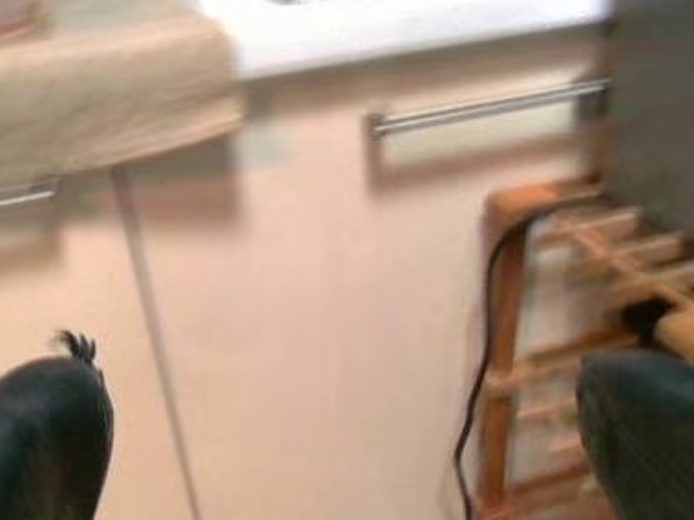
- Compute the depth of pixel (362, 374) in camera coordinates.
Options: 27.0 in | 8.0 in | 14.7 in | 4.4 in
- 27.0 in
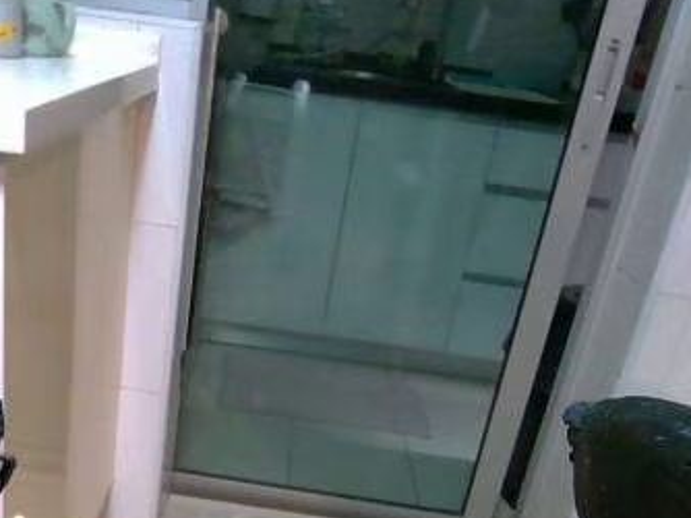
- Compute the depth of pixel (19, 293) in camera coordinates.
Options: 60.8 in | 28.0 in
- 28.0 in
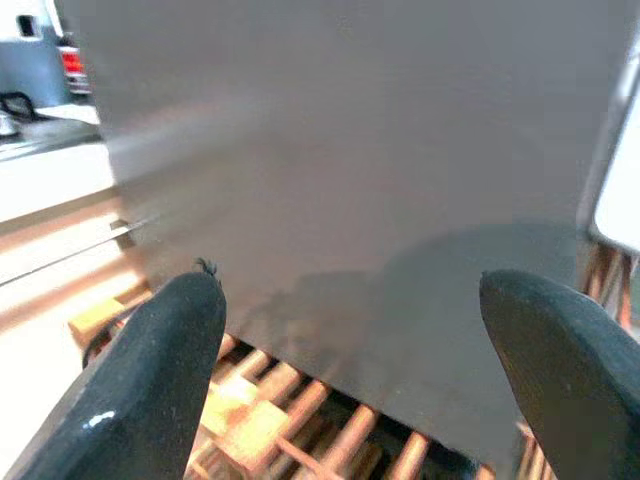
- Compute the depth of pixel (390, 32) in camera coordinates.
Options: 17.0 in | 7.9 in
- 7.9 in
